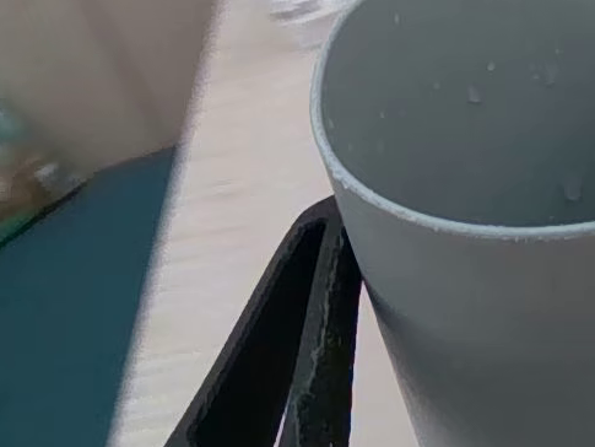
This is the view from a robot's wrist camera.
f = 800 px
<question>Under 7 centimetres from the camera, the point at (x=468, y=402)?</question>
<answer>nope</answer>
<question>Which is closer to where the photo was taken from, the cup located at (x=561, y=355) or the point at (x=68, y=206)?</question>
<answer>the cup located at (x=561, y=355)</answer>
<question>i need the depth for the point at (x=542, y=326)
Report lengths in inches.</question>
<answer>3.3 inches</answer>
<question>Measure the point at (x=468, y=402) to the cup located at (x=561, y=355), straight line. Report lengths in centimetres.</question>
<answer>1.9 centimetres</answer>
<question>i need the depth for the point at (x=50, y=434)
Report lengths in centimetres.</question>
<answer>82.9 centimetres</answer>
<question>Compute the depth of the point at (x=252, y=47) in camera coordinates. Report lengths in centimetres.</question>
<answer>67.1 centimetres</answer>
